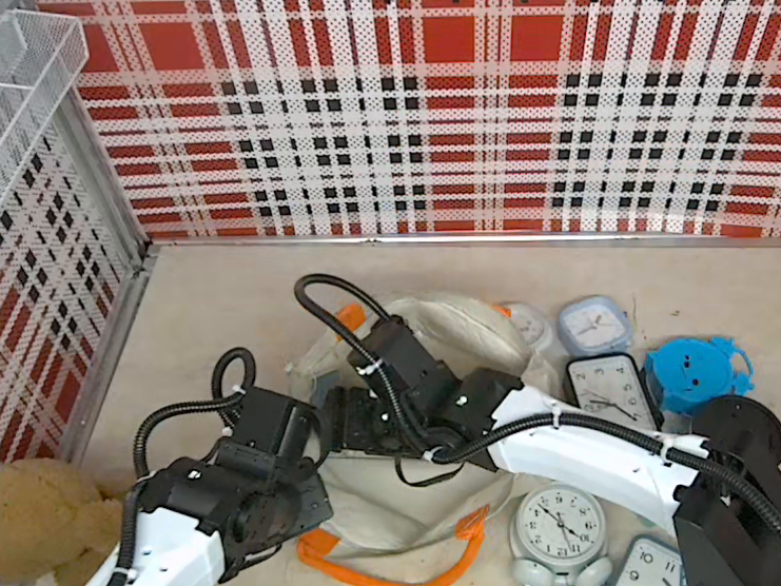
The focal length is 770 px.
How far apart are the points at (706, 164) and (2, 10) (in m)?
0.957
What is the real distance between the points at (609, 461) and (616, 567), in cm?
32.1
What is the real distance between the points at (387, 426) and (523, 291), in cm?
43.5
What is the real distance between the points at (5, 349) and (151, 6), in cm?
45.7
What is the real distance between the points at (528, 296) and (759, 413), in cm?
35.2
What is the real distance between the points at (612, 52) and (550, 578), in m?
0.674
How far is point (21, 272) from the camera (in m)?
0.977
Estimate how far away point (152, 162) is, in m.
1.152
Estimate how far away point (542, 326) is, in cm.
108.8
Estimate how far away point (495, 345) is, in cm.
84.1
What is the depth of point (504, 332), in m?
0.833
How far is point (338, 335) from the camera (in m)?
0.685
